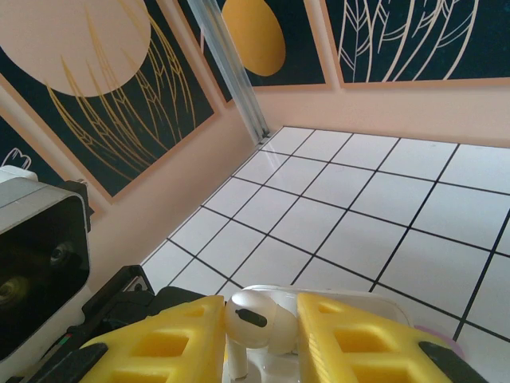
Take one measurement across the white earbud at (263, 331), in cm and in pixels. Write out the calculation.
Actual span ≈ 1.9 cm
Edge pixels: (227, 335), (297, 329)
Apparent span = √((297 − 227)² + (335 − 329)²) = 70 px
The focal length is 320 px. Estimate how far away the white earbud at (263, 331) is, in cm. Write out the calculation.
Distance from the camera = focal length × actual span ÷ apparent span = 320 × 1.9 ÷ 70 = 8.7 cm
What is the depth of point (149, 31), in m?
0.619
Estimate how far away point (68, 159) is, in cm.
56.9
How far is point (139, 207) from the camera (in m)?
0.675
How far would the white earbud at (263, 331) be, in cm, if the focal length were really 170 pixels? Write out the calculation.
Distance from the camera = focal length × actual span ÷ apparent span = 170 × 1.9 ÷ 70 = 4.6 cm
